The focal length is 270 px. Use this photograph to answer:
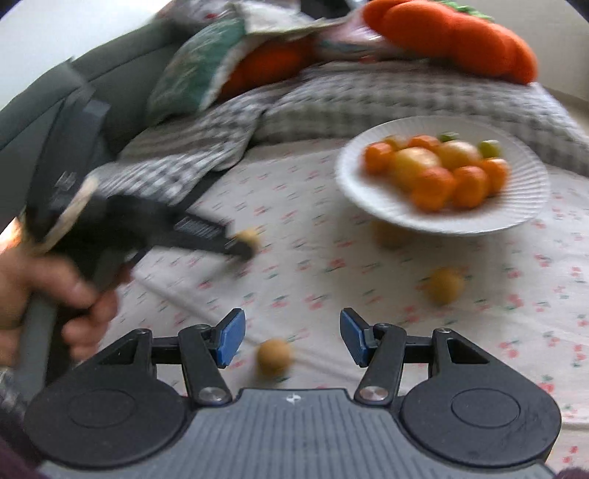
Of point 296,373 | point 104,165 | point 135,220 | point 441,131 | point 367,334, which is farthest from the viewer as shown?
point 104,165

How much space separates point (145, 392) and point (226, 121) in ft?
1.513

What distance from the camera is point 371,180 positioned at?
0.250m

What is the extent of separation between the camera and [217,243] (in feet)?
0.550

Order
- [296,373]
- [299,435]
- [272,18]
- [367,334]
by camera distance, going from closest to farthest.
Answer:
1. [299,435]
2. [367,334]
3. [296,373]
4. [272,18]

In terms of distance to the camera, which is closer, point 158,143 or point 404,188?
point 404,188

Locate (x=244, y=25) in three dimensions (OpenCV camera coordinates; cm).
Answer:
(-10.3, -48.7, 43.8)

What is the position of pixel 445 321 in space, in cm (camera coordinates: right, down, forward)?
(10.5, 4.9, 16.3)

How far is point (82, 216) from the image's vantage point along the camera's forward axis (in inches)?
4.29

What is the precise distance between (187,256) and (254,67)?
47.0cm

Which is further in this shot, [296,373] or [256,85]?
[256,85]

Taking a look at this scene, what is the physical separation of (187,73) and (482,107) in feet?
1.735

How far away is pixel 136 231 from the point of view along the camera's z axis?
0.425 ft

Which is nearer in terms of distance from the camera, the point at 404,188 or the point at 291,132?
the point at 404,188

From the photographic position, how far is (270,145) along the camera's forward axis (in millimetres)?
430

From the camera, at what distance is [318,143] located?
385 mm

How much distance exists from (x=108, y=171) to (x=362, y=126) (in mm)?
574

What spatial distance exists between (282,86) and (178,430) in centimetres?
63.0

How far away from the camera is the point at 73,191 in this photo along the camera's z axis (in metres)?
0.102

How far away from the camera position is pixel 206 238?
0.507ft

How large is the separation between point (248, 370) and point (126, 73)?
0.948 m

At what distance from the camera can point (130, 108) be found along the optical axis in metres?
0.652

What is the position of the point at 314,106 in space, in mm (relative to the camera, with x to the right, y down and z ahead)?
(34, -216, 372)
